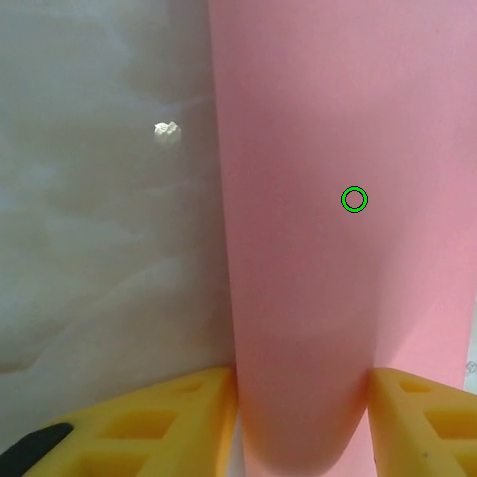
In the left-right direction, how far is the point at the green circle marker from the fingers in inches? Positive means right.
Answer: 0.4
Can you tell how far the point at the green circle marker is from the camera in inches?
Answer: 3.3
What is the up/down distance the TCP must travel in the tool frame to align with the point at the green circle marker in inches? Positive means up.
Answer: 1.7
